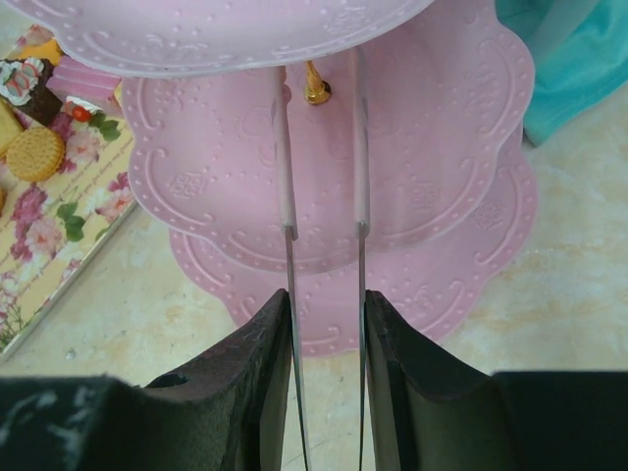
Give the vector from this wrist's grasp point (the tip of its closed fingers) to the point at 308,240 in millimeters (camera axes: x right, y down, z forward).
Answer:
(-8, -19, 39)

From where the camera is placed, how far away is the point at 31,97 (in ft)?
1.179

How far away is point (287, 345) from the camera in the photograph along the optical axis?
118 mm

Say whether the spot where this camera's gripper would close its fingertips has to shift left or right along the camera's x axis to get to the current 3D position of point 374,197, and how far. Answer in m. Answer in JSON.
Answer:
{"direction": "right", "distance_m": 0.022}

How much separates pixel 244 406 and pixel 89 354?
1.008ft

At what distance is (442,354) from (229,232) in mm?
129

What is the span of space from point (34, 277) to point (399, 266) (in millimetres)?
287

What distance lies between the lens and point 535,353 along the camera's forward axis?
25.9cm

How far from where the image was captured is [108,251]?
34.6 centimetres

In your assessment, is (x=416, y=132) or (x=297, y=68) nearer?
(x=416, y=132)

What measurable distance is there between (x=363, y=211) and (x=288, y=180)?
4.1 cm

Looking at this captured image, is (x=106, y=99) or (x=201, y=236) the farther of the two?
(x=106, y=99)

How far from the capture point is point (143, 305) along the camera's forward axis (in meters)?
0.326

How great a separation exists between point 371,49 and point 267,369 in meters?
0.192

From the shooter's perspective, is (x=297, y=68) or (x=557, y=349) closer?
(x=297, y=68)

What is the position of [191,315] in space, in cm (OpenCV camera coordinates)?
(-8.9, 5.8, 31.5)

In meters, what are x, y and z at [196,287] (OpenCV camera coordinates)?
(-0.086, 0.039, 0.321)

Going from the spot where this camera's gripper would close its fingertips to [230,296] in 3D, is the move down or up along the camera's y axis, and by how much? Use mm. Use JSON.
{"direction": "down", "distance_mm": 21}

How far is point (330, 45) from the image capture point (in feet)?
0.308

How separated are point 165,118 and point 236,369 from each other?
0.182m

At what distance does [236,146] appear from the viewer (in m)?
0.220

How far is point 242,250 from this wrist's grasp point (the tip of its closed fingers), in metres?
0.055

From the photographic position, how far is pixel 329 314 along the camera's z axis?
0.941ft

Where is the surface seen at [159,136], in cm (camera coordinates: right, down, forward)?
(-7.9, -5.1, 22.3)

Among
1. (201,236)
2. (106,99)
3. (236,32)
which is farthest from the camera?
(106,99)

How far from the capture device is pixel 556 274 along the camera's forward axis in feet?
0.884

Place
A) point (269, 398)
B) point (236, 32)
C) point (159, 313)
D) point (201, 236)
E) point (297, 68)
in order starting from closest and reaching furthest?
point (269, 398)
point (236, 32)
point (201, 236)
point (297, 68)
point (159, 313)
